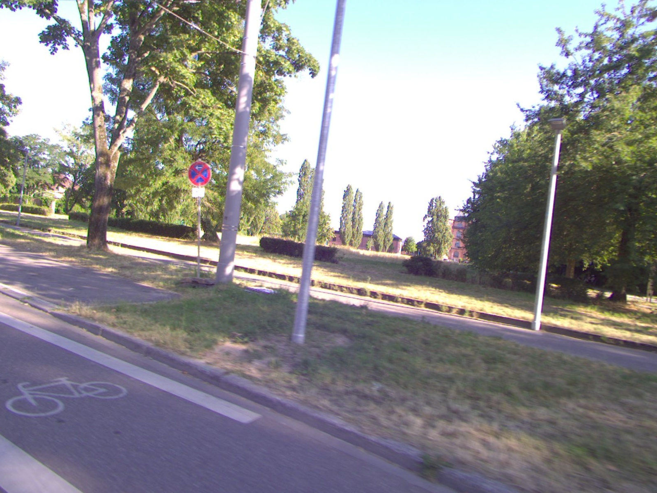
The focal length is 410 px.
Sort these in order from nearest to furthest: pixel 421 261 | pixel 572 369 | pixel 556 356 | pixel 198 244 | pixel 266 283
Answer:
pixel 572 369
pixel 556 356
pixel 266 283
pixel 421 261
pixel 198 244

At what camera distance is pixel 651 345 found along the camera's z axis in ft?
26.5

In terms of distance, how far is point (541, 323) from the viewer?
9289 mm

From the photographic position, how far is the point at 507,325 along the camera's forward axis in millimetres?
9485

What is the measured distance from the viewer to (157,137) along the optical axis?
70.3 feet

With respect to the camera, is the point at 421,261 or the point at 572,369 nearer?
the point at 572,369

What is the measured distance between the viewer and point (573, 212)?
14.7 m

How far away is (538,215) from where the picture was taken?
1710 centimetres

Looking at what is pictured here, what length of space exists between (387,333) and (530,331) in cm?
430

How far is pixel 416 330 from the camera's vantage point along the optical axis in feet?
24.3

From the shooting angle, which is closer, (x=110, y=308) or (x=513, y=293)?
(x=110, y=308)

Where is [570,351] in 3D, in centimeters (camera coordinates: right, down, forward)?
(460, 192, 753)

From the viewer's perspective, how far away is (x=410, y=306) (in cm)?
1103

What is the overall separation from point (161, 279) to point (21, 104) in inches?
921

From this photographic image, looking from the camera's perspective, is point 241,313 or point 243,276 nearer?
point 241,313

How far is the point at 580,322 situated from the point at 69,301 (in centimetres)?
1147

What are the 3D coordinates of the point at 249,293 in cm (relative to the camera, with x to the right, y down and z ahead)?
(-182, 104, 943)

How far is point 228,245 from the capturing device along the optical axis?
1035 centimetres

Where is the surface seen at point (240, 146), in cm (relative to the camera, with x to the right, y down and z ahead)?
(-222, -244, 1039)

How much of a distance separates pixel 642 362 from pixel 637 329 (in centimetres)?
313

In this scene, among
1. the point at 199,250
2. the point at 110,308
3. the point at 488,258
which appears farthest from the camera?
the point at 488,258

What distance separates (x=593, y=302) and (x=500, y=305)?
604 cm

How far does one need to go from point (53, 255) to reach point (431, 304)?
1215cm
